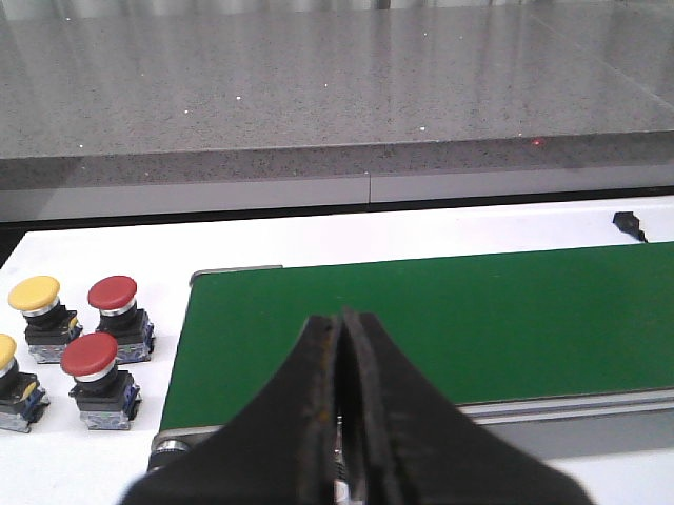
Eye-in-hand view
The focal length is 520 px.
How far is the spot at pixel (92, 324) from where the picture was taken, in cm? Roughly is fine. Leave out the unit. 49
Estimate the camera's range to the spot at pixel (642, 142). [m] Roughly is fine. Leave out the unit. 0.60
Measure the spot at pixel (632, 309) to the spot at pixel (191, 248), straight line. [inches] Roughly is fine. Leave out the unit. 17
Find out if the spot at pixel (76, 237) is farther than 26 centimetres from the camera Yes
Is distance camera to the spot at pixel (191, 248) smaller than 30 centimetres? No
